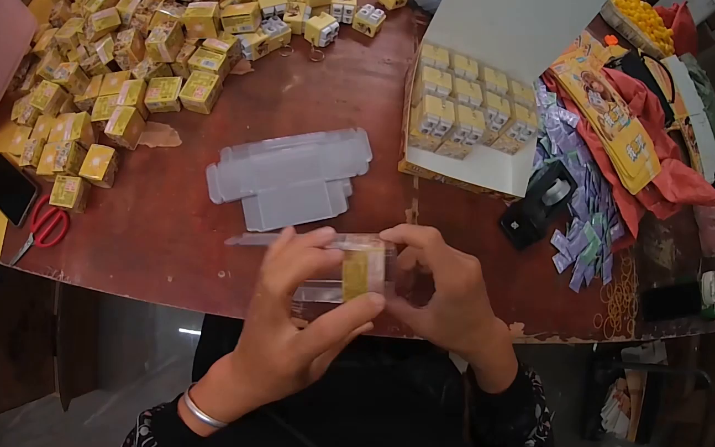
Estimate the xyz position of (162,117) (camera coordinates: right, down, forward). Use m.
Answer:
(-0.283, -0.164, 0.427)

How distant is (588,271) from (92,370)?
1361 millimetres

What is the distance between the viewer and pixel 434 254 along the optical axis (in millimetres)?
265

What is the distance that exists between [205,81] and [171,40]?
0.082 m

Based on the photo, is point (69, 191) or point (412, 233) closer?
point (412, 233)

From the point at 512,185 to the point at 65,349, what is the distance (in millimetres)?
1105

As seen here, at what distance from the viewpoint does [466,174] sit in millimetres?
498

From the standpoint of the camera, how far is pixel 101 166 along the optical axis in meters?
0.355

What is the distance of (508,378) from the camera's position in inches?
11.64

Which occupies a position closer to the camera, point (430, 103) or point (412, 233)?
point (412, 233)

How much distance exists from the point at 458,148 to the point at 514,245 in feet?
0.568

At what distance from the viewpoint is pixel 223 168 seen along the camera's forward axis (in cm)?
39.7

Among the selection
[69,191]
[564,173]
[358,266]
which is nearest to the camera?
[358,266]

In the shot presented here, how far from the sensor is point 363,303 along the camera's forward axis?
0.703 feet

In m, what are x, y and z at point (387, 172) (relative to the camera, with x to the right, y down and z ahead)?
(0.044, -0.072, 0.482)

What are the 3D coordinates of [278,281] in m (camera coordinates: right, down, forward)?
(-0.050, 0.037, 0.209)

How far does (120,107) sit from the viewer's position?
1.202ft

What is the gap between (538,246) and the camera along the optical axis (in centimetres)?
50.9

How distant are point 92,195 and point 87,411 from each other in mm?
899

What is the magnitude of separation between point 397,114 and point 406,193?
0.132 meters

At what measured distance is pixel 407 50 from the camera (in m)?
0.559

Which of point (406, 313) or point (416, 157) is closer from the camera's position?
point (406, 313)

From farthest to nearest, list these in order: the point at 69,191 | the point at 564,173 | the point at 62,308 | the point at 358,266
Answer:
the point at 62,308
the point at 564,173
the point at 69,191
the point at 358,266
